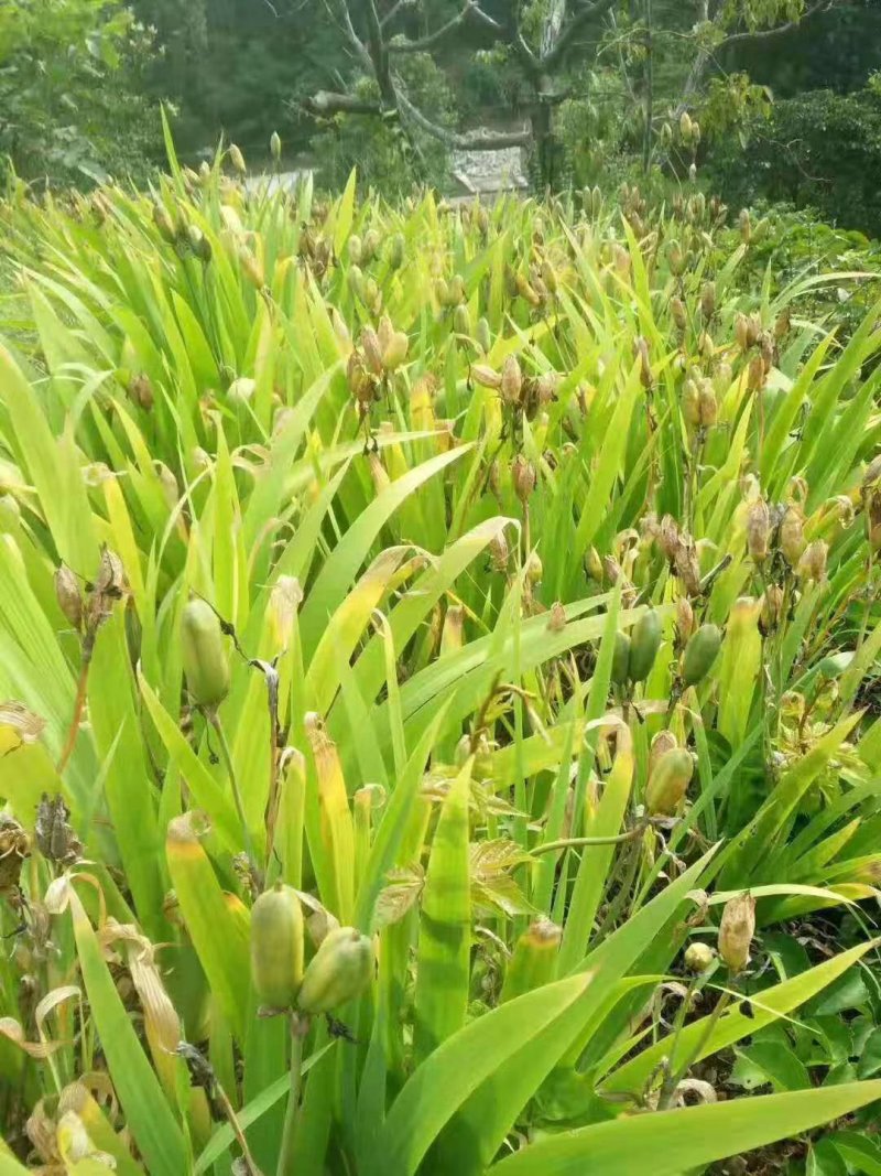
> What's the grasp width for the seed pod at <278, 947> in centimetres? Number only.
1.9
> What's the biggest dimension of the seed pod at <278, 947> in centimetres? Number only.
4.7
